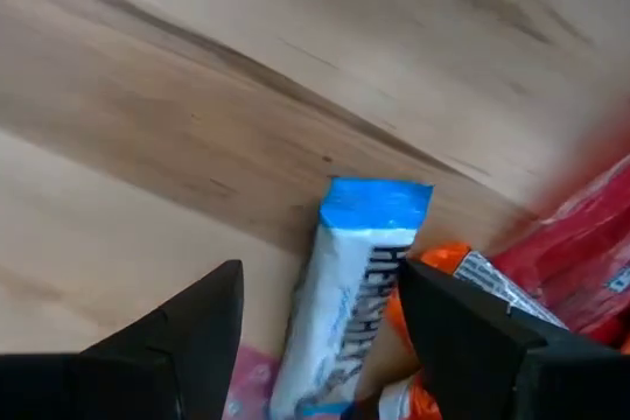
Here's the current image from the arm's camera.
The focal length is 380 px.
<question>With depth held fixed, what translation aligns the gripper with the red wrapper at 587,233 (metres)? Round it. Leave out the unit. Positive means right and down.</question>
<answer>+0.08, -0.01</answer>
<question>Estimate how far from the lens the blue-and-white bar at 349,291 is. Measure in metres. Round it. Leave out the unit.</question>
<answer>0.11</answer>
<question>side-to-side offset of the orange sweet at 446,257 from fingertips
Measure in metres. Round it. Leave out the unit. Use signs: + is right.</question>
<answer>+0.04</answer>
